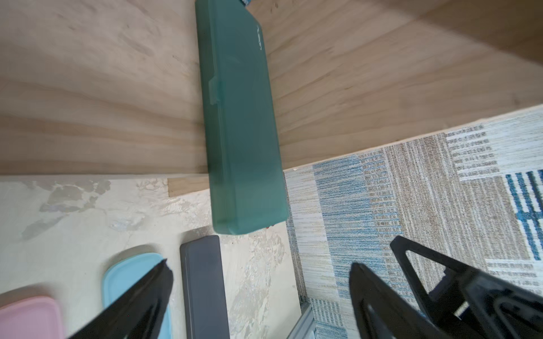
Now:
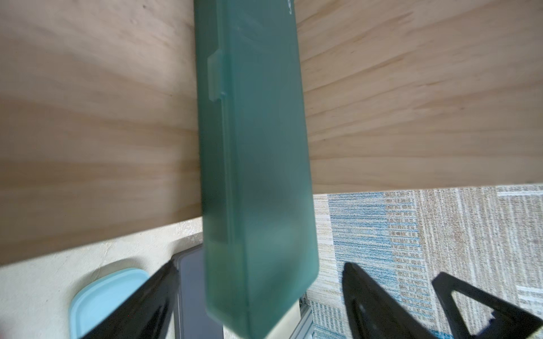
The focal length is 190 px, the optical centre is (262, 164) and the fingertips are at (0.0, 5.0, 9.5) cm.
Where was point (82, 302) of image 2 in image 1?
[111, 276]
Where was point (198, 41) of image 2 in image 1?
[202, 72]
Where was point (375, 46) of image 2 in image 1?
[315, 67]
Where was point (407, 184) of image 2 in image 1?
[342, 152]
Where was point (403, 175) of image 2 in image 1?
[338, 146]
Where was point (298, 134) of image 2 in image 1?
[268, 122]
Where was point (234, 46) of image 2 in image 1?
[223, 74]
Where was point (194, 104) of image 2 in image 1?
[201, 107]
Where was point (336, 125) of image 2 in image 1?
[296, 119]
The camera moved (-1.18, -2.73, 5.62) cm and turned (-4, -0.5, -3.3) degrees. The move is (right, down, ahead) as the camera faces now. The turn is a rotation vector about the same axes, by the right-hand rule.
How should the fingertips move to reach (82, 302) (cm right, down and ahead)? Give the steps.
In image 1: (111, 276)
Lens distortion: small
With the camera's turn undone = (111, 276) rotated by (4, 0.5, 3.3) degrees = (113, 250)
Disparity in y = 250 - 302 = -52 px
Pixels from centre = 250 - 164 = 86 px
Depth = (focal length * move down - pixels from centre * move ahead) / disparity = (190 * (-2.73) - 86 * 5.62) / (-52) = (-518.7 - 483.32) / (-52) = -1002.02 / (-52) = 19.3 cm
Right of the camera: about -18.4 cm
Down from the camera: about 13.2 cm
From the fingertips = (right, down, depth) - fingertips = (-18.4, 13.2, 19.3) - (0.0, 5.0, 9.5) = (-18.4, 8.2, 9.8) cm
Would the fingertips close on that exact spot? no
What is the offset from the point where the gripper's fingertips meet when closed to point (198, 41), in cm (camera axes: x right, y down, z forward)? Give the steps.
In image 1: (202, 72)
Lens distortion: small, but non-square pixels can throw off triangulation
Depth by eye: about 8.8 cm
Right of the camera: about -3.0 cm
Down from the camera: about -5.4 cm
From the fingertips = (right, down, depth) - fingertips = (-3.0, -5.4, 8.8) - (0.0, 5.0, 9.5) = (-3.0, -10.4, -0.7) cm
Would the fingertips close on that exact spot? no
